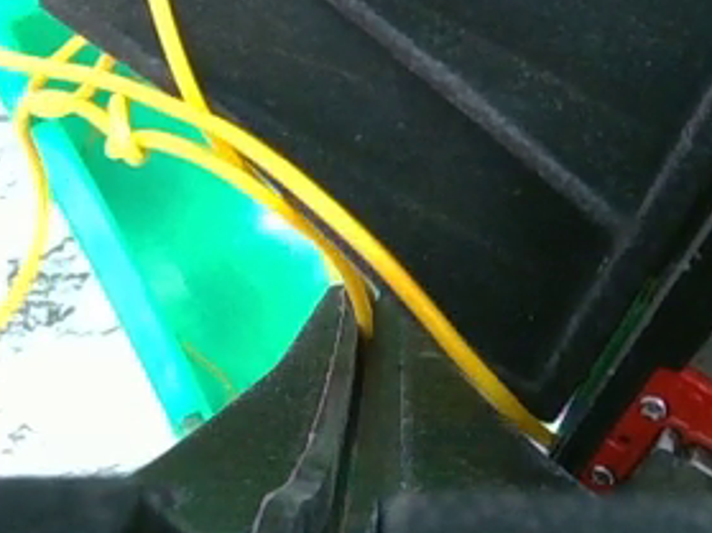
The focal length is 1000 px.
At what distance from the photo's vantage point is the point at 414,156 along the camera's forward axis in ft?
0.348

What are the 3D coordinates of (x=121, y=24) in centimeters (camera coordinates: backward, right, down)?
(-11.8, -2.8, -2.9)

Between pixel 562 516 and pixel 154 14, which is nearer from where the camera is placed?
pixel 562 516

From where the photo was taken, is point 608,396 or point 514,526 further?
point 608,396

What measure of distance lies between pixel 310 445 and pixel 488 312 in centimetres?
2.6

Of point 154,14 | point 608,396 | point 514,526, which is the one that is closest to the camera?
point 514,526

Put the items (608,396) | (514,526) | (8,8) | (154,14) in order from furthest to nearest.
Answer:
(8,8)
(154,14)
(608,396)
(514,526)

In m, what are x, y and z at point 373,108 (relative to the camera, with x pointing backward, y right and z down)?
(-0.106, 0.002, -0.017)

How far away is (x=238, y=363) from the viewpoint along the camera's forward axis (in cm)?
33.3

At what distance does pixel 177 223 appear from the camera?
336 millimetres

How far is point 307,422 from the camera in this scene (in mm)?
95

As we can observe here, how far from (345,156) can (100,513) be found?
7.9 cm

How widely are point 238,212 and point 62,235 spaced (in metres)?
0.058

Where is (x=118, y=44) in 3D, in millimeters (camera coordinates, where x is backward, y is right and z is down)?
(-120, -28, -27)

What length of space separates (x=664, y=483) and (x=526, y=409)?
21mm

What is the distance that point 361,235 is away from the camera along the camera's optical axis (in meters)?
0.106

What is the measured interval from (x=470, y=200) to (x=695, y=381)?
34 mm

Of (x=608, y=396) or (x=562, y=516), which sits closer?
(x=562, y=516)

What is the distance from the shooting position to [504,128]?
9.1 centimetres

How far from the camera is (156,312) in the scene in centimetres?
25.6

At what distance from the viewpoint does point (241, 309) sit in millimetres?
336

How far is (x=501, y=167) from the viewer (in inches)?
3.98

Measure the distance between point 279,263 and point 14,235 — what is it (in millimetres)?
87
